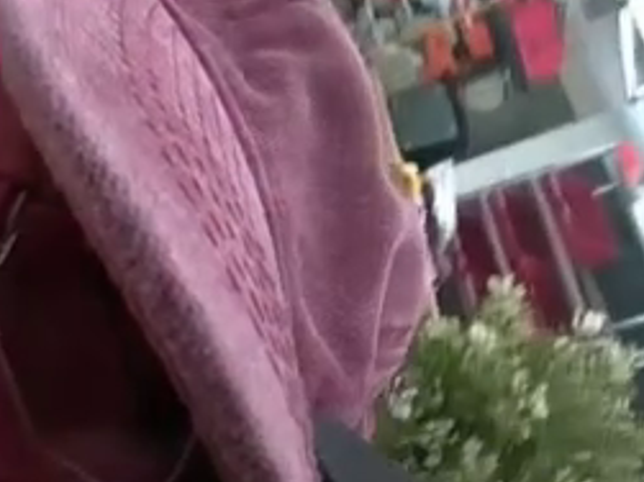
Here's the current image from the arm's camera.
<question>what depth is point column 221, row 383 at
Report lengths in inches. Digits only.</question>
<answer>2.8</answer>
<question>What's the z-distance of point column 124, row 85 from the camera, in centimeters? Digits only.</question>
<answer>8.5</answer>
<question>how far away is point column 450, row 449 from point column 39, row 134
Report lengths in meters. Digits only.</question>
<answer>0.280</answer>
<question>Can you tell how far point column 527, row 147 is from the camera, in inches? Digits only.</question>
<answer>217.4</answer>
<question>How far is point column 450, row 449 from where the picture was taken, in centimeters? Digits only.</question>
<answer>32.7</answer>
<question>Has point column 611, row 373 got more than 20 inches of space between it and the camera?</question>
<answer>nope</answer>
